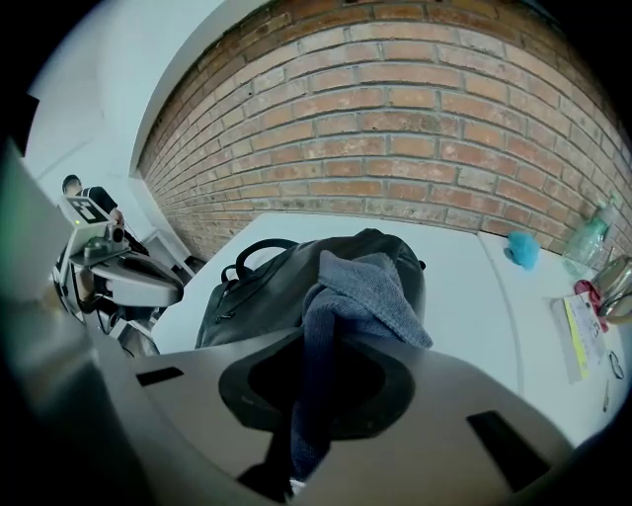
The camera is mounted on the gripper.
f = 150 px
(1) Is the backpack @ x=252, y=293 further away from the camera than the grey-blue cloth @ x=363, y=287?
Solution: Yes.
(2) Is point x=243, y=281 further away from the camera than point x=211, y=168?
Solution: No.
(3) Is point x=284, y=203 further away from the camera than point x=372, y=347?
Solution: Yes.
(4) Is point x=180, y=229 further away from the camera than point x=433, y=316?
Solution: Yes.
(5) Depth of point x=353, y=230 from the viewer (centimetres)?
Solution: 42.9
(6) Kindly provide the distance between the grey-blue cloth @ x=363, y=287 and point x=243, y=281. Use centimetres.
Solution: 25.4
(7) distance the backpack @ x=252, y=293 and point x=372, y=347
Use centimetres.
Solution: 22.1
